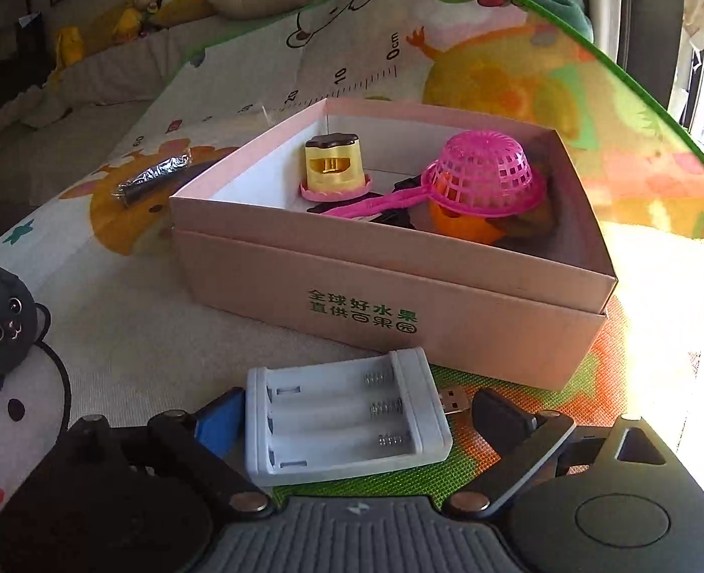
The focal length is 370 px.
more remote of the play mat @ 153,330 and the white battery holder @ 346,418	The play mat
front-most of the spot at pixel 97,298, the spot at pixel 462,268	The spot at pixel 462,268
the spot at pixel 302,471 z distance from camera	109 mm
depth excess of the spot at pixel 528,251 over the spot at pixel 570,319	91 mm
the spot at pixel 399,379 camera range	133 mm
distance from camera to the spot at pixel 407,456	113 mm
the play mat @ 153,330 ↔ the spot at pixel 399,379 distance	144 mm
